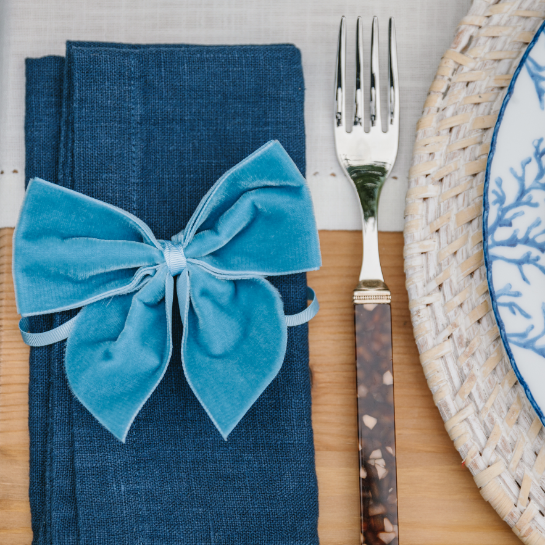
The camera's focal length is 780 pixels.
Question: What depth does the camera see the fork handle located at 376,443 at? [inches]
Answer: 11.9 inches

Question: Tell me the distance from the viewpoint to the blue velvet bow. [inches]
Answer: 11.1 inches

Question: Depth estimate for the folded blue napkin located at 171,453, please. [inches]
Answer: 11.6 inches

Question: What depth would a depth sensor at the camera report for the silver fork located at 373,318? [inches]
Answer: 12.1 inches

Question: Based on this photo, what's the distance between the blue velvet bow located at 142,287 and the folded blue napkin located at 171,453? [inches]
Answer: 2.5 inches

